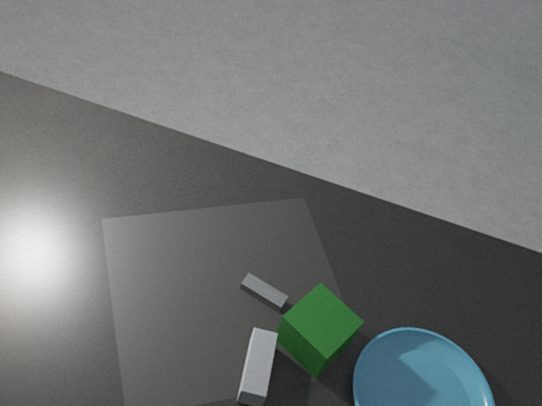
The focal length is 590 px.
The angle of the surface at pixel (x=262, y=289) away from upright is 89 deg.
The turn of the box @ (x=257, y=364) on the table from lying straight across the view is 80 deg.
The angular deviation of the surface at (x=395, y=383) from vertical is 90 deg.
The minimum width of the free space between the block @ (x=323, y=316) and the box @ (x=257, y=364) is 0.8 cm.
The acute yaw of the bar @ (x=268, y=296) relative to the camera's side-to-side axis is 30 deg.
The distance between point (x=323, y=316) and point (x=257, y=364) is 10.2 cm.
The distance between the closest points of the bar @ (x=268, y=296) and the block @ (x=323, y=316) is 2.1 cm.
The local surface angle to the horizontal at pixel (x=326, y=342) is 0 deg.
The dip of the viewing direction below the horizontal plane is 50 deg.
